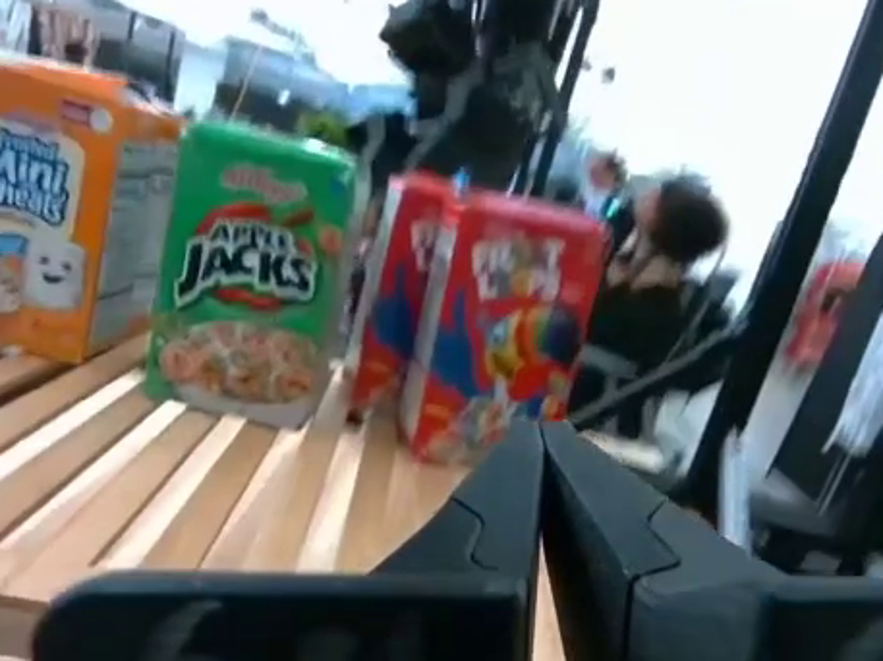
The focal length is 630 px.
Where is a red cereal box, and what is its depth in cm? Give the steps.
Pixel: (514, 275)
Opposite edges: (475, 452), (532, 199)
Size in pixels = √((532 - 475)² + (452 - 199)²) = 259 px
Actual size ≈ 12.3 cm
Depth = focal length × actual size / size in pixels = 630 × 12.3 / 259 = 29.9 cm
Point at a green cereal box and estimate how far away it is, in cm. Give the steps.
Pixel: (254, 261)
Opposite edges: (231, 412), (276, 135)
Size in pixels = √((276 - 231)² + (412 - 135)²) = 281 px
Actual size ≈ 12.3 cm
Depth = focal length × actual size / size in pixels = 630 × 12.3 / 281 = 27.6 cm
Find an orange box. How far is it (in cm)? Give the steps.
Pixel: (55, 145)
Opposite edges: (25, 348), (65, 69)
Size in pixels = √((65 - 25)² + (348 - 69)²) = 282 px
Actual size ≈ 12.6 cm
Depth = focal length × actual size / size in pixels = 630 × 12.6 / 282 = 28.1 cm
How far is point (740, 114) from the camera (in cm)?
391.2
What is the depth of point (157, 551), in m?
0.19
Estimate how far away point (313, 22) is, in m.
4.63
